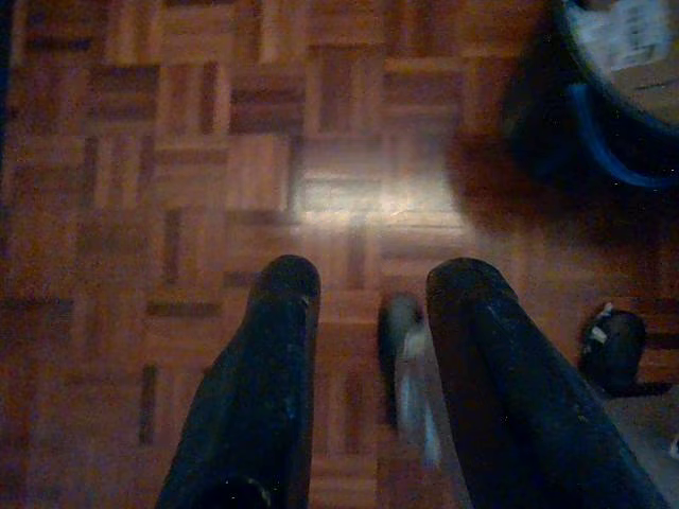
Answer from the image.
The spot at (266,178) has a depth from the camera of 66 centimetres.
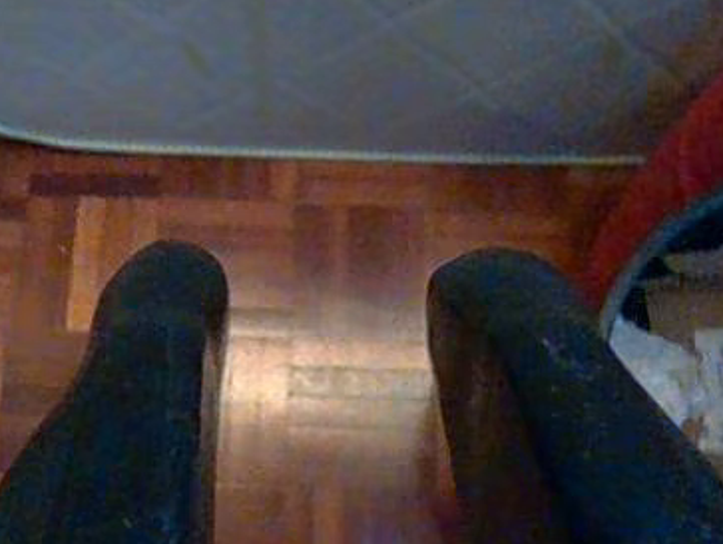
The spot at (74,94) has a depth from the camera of 59 centimetres.
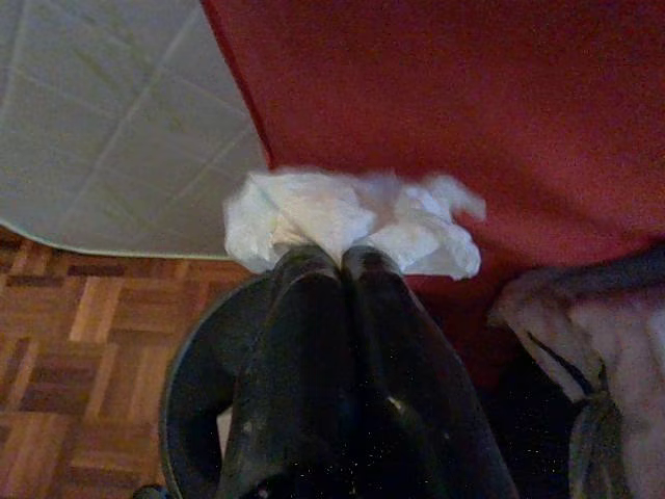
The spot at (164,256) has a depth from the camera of 75 centimetres.
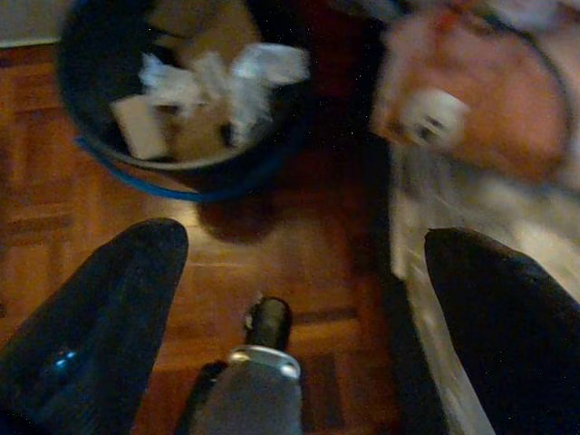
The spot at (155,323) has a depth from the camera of 8 centimetres.
